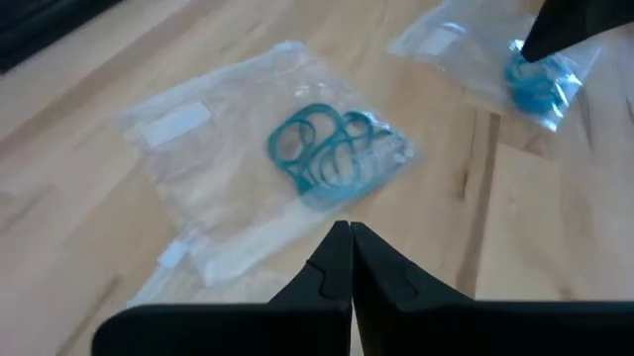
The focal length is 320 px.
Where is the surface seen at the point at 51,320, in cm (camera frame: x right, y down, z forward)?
(-12.9, 6.7, 15.3)

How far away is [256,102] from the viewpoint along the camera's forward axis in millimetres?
242

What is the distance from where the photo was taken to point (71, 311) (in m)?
0.155

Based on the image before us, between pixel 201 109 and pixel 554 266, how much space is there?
252 mm

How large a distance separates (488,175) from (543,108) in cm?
10.0

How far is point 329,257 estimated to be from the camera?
0.246 feet

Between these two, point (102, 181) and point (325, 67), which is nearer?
point (102, 181)

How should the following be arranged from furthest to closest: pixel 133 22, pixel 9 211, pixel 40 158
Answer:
pixel 133 22 > pixel 40 158 > pixel 9 211

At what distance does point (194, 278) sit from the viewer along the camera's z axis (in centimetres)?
16.8

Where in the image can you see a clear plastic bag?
(228,169)

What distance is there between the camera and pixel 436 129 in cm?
24.3

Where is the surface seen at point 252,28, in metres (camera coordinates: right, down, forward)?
(-0.062, -0.141, 0.295)

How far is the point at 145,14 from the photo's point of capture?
11.57 inches

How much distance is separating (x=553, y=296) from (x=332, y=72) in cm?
21.7

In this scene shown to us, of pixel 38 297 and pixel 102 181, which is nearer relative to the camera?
pixel 38 297

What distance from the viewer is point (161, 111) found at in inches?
9.06

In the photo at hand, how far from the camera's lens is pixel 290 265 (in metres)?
0.176

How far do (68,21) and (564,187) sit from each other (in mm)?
413
